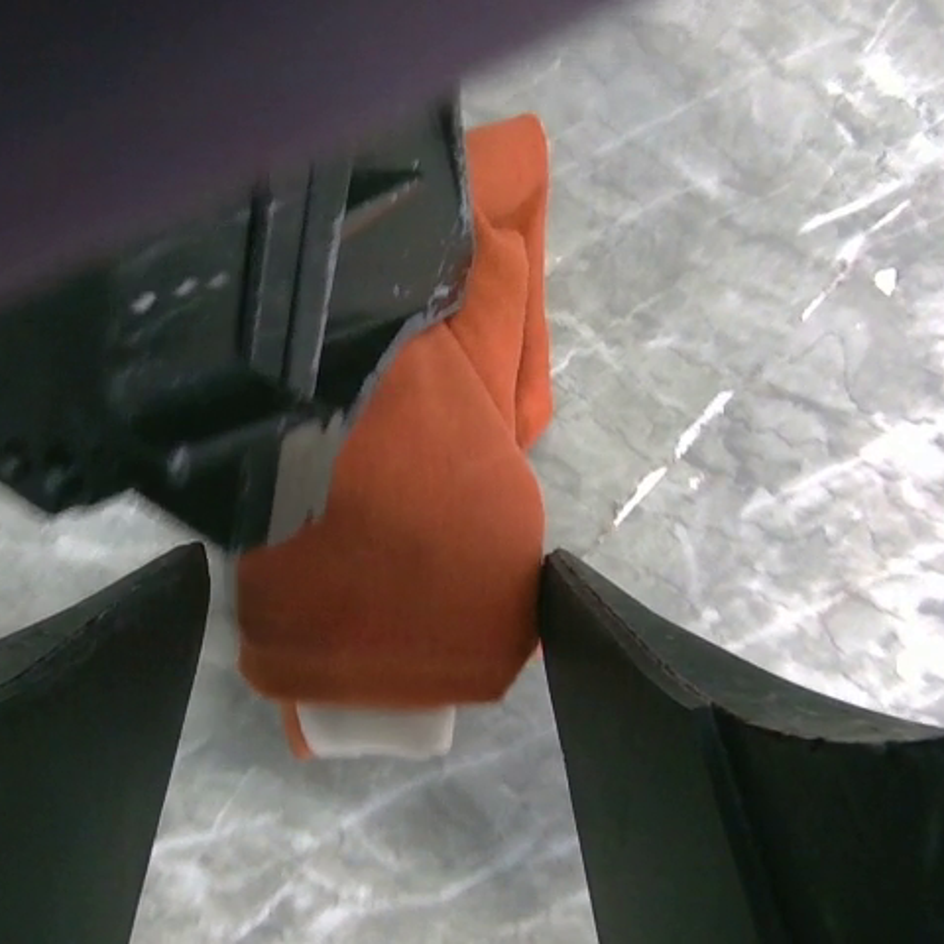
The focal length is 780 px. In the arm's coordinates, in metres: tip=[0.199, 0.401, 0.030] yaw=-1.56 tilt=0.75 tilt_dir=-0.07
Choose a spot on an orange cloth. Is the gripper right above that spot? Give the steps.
Orange cloth: pixel (400, 604)
Spot straight below the gripper: (367, 564)
Error right in the picture ≈ 0.005 m
Error up in the picture ≈ -0.004 m
Picture right, in the arm's axes = (cos(yaw), sin(yaw)) = (cos(-1.56), sin(-1.56)) = (0.011, -1.000)
Picture up, in the arm's axes = (-sin(yaw), cos(yaw)) = (1.000, 0.011)
Move = error right * picture right + error up * picture up = 0.005 * (0.011, -1.000) + (-0.004) * (1.000, 0.011) = (-0.004, -0.005) m
New position = tip + move = (0.199, 0.401) + (-0.004, -0.005) = (0.195, 0.396) m
Length of the move = sqrt((-0.004)^2 + (-0.005)^2) = 0.006 m
Lined up (within 0.02 m)? 0.006 < 0.02, so yes
